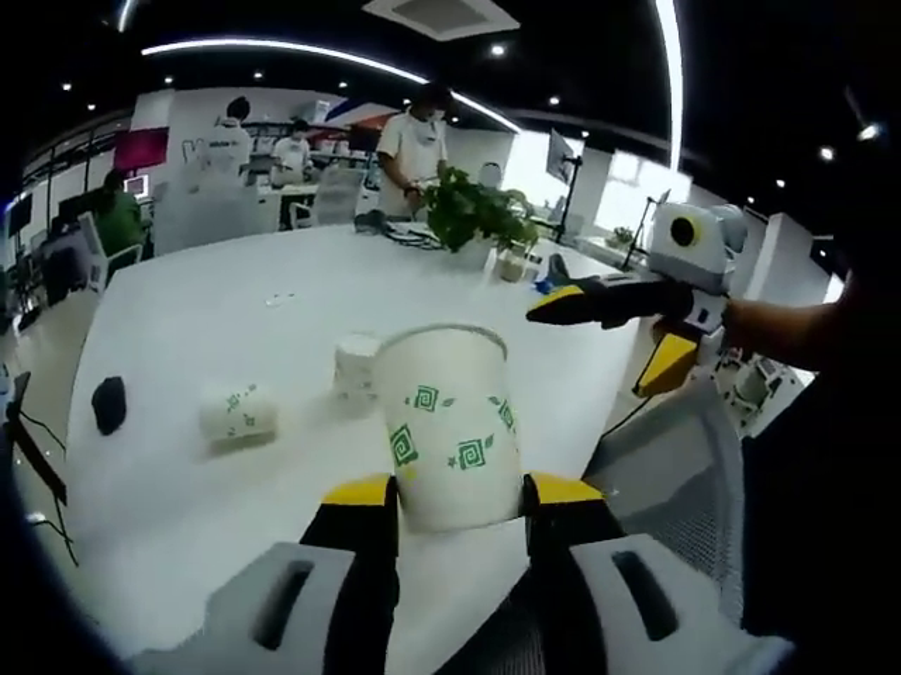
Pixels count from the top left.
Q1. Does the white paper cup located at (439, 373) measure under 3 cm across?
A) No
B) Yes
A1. A

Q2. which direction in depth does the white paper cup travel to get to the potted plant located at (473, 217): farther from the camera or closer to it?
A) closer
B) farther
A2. B

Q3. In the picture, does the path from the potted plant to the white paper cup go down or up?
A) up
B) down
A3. B

